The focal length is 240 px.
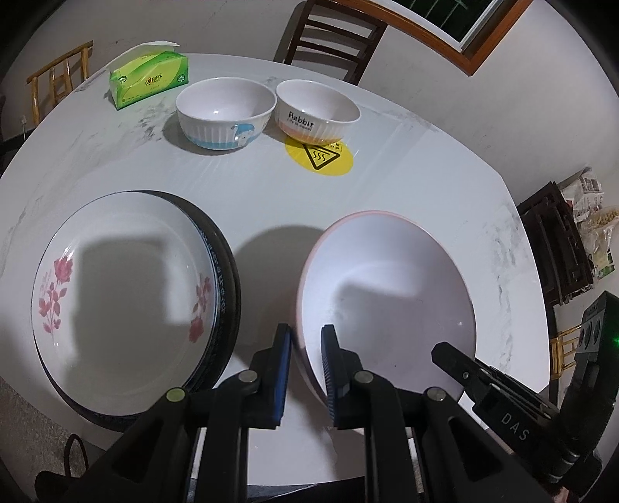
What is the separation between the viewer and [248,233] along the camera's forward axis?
0.709 feet

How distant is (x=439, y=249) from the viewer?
17.1 cm

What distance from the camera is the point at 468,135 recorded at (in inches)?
39.69

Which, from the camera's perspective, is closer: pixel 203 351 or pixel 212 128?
pixel 203 351

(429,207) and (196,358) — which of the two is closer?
(196,358)

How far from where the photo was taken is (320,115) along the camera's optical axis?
30.6cm

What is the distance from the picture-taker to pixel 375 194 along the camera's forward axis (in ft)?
0.954

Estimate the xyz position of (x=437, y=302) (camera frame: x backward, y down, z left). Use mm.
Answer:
(-181, 30, -114)

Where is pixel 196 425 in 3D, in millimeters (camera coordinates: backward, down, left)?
(-61, 53, 36)

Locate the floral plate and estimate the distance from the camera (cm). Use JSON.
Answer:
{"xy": [127, 298], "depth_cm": 15.4}

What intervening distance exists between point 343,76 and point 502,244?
97.5 cm

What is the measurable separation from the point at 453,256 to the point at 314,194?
0.221 meters

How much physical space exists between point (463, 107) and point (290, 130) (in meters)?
1.273

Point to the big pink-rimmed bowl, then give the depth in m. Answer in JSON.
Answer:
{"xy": [386, 294], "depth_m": 0.197}

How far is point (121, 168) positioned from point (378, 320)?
32.3cm

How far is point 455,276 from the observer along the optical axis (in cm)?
16.9

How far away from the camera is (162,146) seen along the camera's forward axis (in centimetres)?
22.4

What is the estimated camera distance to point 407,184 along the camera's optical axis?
326mm

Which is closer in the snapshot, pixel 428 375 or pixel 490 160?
pixel 428 375
